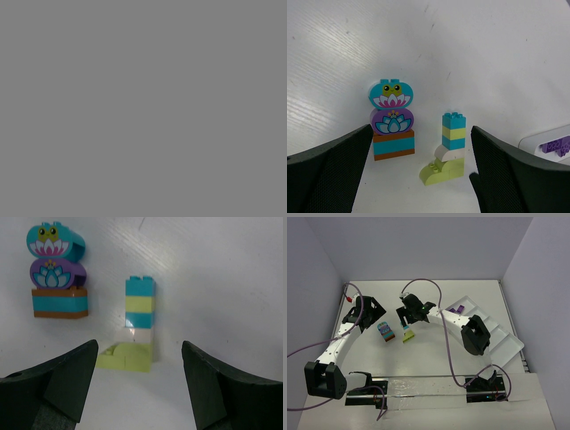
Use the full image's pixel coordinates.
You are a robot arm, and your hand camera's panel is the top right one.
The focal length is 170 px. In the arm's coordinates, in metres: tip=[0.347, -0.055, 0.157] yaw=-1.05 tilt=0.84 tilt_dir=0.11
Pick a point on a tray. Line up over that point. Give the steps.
Tray: at (528, 143)
Spot straight below the gripper: (392, 110)
Error right in the image: about 0.319 m
Error up in the image: about -0.094 m
Image right, in the arm's axes = (cos(yaw), sin(yaw)) = (cos(-1.05), sin(-1.05)) = (0.498, -0.867)
Image up, in the arm's axes = (-sin(yaw), cos(yaw)) = (0.867, 0.498)
Move = error right * image right + error up * image up = 0.319 * (0.498, -0.867) + (-0.094) * (0.867, 0.498) = (0.077, -0.323) m
New position = tip + move = (0.347, -0.055) + (0.077, -0.323) = (0.424, -0.378) m
Length of the move = sqrt(0.077^2 + (-0.323)^2) = 0.332 m
Already lined up (within 0.02 m)? 0.332 >= 0.02, so no
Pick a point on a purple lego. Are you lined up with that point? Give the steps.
Purple lego: at (554, 145)
Spot straight below the gripper: (392, 110)
Error right in the image: about 0.417 m
Error up in the image: about -0.113 m
Image right, in the arm's axes = (cos(yaw), sin(yaw)) = (cos(-1.05), sin(-1.05)) = (0.498, -0.867)
Image up, in the arm's axes = (-sin(yaw), cos(yaw)) = (0.867, 0.498)
Move = error right * image right + error up * image up = 0.417 * (0.498, -0.867) + (-0.113) * (0.867, 0.498) = (0.110, -0.418) m
New position = tip + move = (0.347, -0.055) + (0.110, -0.418) = (0.457, -0.473) m
Length of the move = sqrt(0.110^2 + (-0.418)^2) = 0.432 m
Lined up (within 0.02 m)? 0.432 >= 0.02, so no
